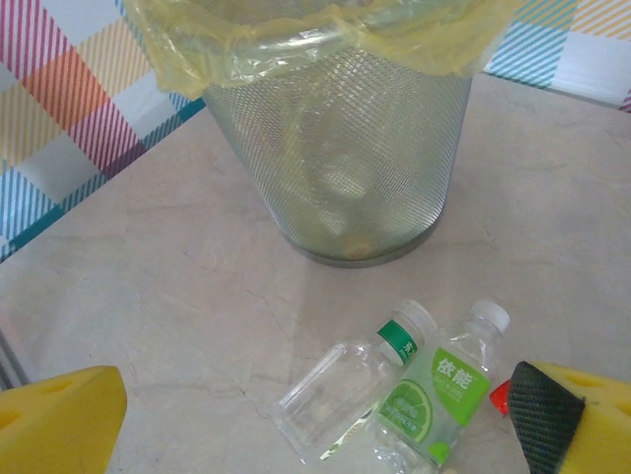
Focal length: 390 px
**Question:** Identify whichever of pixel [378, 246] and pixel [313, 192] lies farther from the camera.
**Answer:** pixel [378, 246]

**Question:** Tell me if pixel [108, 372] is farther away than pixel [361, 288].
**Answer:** Nope

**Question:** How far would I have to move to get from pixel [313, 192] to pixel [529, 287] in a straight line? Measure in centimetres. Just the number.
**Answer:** 23.9

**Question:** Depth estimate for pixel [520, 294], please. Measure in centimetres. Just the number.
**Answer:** 38.0

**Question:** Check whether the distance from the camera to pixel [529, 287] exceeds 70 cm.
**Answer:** Nope

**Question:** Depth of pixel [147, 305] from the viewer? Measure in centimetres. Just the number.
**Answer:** 46.5

